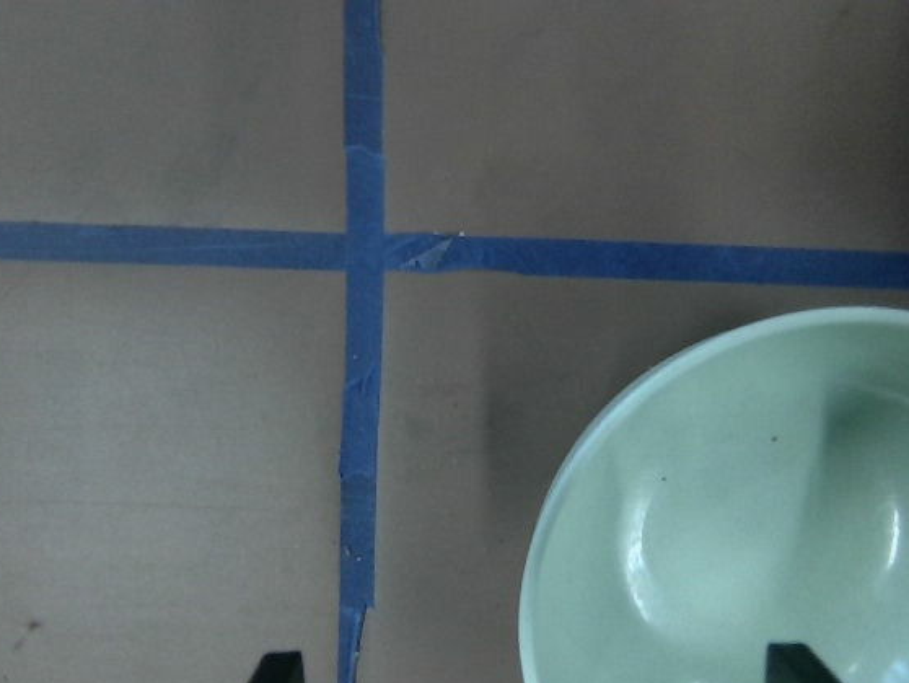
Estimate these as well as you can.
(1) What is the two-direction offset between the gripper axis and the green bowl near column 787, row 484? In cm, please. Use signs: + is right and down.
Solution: (+7.6, -2.5)
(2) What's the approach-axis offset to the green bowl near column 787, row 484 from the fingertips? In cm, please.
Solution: 5.6
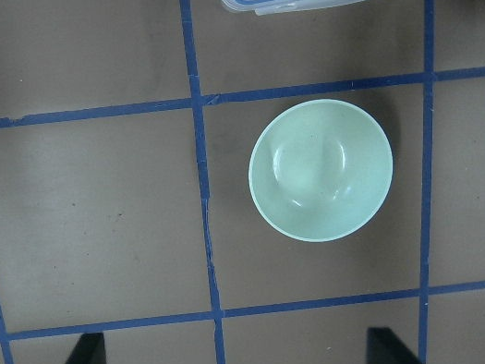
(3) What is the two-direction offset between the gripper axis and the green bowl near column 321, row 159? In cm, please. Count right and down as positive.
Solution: (+11.3, -5.2)
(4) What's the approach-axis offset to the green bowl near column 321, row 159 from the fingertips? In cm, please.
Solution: 29.6
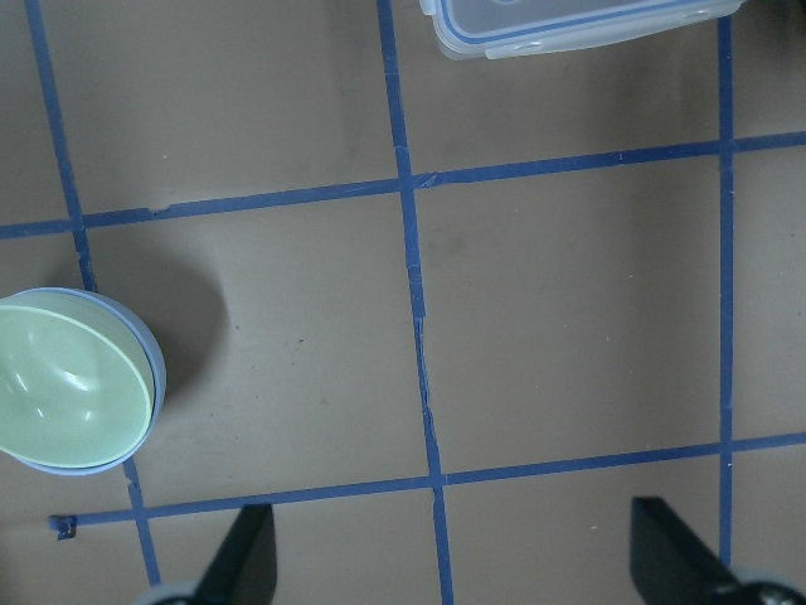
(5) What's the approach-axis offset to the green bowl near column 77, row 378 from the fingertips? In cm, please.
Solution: 27.0
